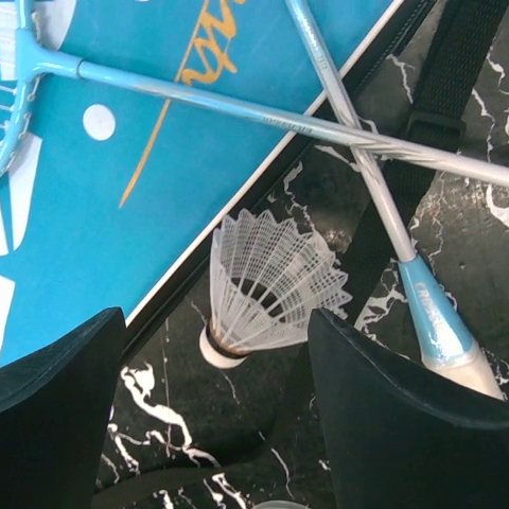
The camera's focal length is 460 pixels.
1. Fingertips to the white feather shuttlecock, what's the distance?
about 84 millimetres
2. How far forward must the end effector still travel before its fingertips come level with the strap at pixel column 433, row 133?
about 74 millimetres
3. left shift needed to align gripper with the strap at pixel column 433, row 133?
no
